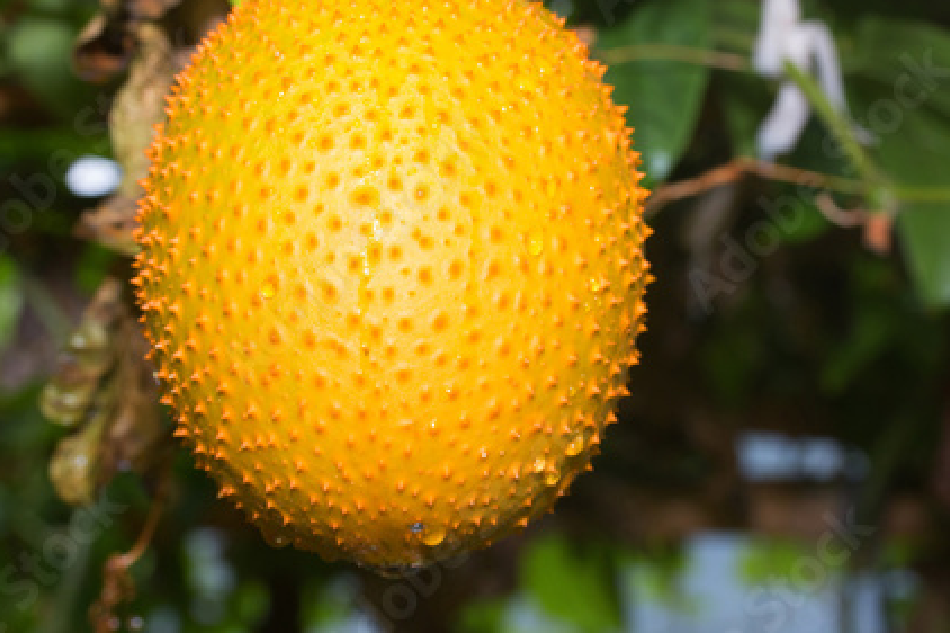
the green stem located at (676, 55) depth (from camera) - 50cm
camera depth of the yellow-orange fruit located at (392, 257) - 35cm
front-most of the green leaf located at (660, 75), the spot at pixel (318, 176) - The spot at pixel (318, 176)
